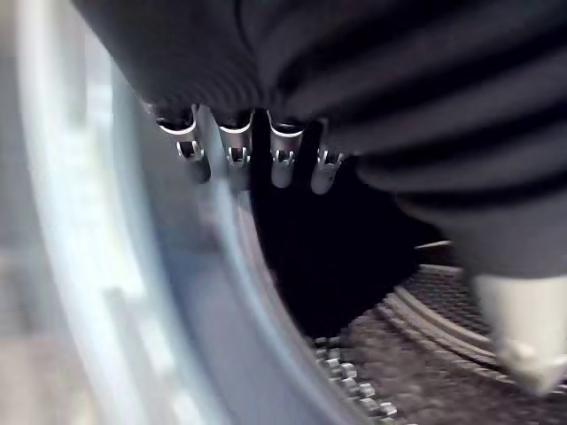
Point (537, 320) lies at roughly 61 millimeters from the camera.
The scene depth at point (262, 57) is 62 millimeters.
The zip at pixel (350, 390) lies at roughly 114 millimeters from the camera.
The distance of point (115, 405) from point (39, 189) is about 96 millimeters.
Comparing point (511, 299) with point (115, 405), the nearer to the camera is point (511, 299).
Point (262, 57) and the zip at pixel (350, 390) sit about 125 millimeters from each other.
Along the camera's viewing axis, point (39, 189) is 116 millimeters out.
